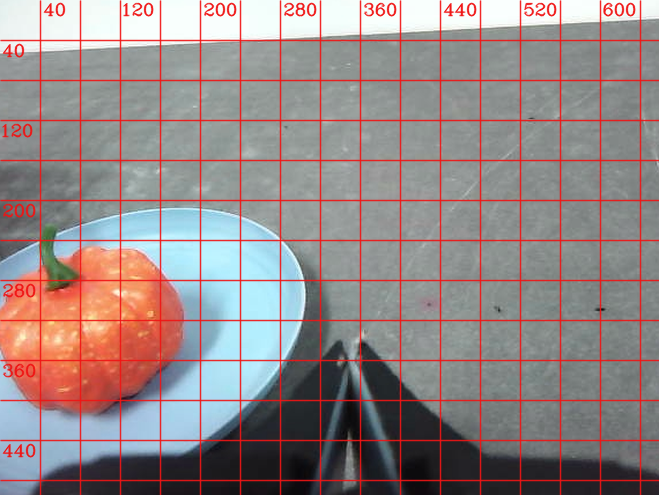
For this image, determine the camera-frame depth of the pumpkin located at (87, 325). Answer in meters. 0.230 m
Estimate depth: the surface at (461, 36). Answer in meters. 0.674 m
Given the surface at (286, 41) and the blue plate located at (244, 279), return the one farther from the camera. the surface at (286, 41)
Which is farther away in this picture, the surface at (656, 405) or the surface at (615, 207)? the surface at (615, 207)
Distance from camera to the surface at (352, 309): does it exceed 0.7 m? nope
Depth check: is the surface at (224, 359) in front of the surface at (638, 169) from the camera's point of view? yep
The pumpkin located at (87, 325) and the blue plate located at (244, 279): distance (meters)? 0.106 m
